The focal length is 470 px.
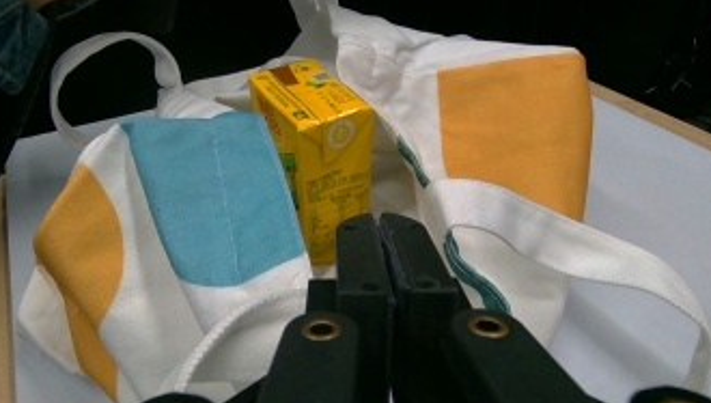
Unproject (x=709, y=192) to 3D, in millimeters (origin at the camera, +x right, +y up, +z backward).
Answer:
(259, 6, -351)

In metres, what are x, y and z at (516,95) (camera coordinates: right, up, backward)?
(0.090, 0.059, -0.269)

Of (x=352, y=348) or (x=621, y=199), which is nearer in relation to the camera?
(x=352, y=348)

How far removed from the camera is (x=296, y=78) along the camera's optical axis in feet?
0.790

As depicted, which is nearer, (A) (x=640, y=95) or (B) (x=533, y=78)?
(B) (x=533, y=78)

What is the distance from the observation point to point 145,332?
0.539 ft

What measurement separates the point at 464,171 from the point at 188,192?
0.547ft

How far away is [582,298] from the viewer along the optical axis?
0.271 meters

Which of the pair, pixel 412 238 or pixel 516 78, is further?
pixel 516 78

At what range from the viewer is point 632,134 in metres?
0.413

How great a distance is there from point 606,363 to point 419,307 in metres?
0.210

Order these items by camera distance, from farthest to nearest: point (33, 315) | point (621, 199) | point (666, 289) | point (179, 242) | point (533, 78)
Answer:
point (621, 199), point (533, 78), point (33, 315), point (666, 289), point (179, 242)

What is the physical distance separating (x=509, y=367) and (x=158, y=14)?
308 mm

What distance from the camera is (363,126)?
0.224 meters

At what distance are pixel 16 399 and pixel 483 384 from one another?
0.254 meters

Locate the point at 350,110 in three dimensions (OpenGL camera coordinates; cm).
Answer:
(-0.3, 4.2, -21.8)

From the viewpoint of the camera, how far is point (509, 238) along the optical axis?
7.57 inches

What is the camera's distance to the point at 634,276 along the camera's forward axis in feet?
0.589

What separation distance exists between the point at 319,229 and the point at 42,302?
0.145 meters

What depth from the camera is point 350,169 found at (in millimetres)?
235

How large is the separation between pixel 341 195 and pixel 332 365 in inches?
7.17

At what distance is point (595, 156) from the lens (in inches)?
15.14

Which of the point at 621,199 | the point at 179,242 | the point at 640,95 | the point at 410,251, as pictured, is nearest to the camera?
the point at 410,251
